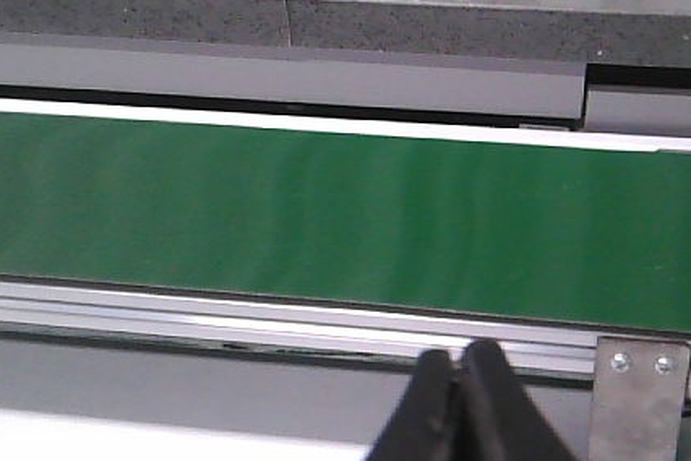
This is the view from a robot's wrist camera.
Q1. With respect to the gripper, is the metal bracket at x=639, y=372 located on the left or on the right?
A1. right

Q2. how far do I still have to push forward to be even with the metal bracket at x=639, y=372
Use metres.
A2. 0.157 m

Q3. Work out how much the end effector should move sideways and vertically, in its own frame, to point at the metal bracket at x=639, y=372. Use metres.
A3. 0.066 m right, then 0.098 m down

